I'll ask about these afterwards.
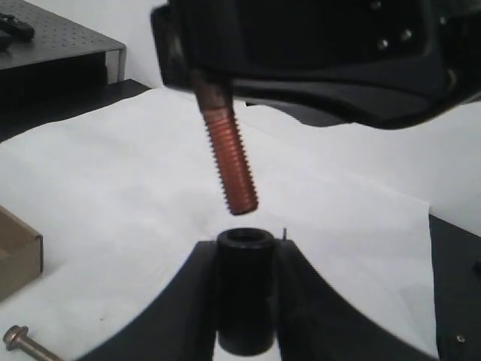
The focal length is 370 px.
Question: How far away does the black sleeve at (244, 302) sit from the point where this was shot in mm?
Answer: 106

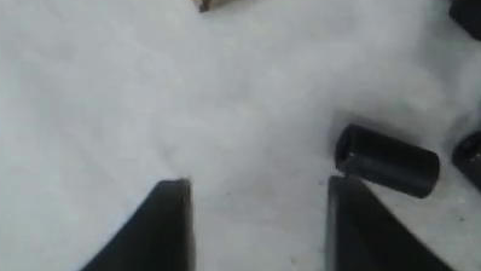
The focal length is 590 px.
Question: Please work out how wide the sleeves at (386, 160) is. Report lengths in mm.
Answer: 17

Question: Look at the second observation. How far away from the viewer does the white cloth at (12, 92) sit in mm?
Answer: 205

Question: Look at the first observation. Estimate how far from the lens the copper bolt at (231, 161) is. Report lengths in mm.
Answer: 108

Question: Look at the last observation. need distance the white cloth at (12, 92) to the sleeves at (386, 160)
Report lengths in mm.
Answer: 132

